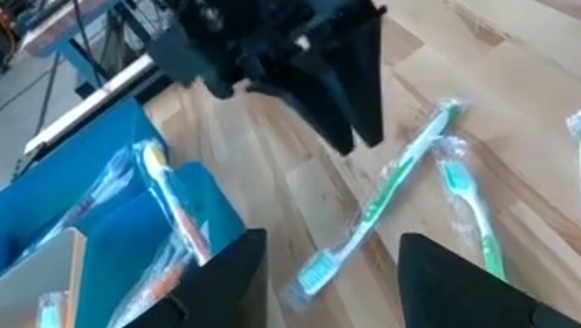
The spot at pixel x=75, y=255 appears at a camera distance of 17.9 in.
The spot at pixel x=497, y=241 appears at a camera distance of 12.9 in.
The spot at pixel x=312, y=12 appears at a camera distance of 10.7 in.
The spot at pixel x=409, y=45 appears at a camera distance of 20.3 in.
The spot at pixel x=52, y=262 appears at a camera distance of 19.9 in.
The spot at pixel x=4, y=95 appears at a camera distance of 204.6 in.
